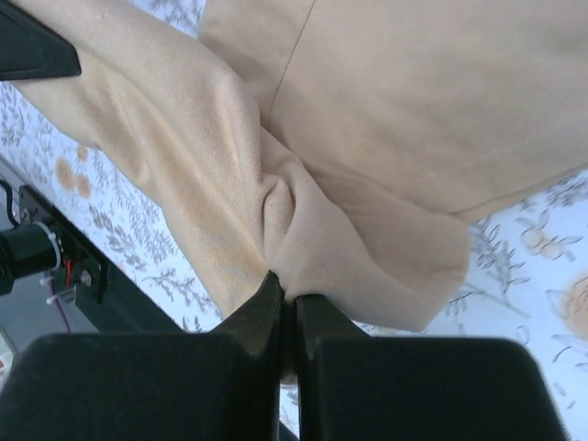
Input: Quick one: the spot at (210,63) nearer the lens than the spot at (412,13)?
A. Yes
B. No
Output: A
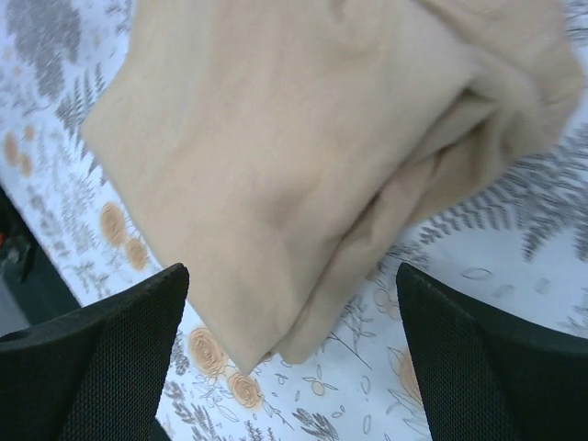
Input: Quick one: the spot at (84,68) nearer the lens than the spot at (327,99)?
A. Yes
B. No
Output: B
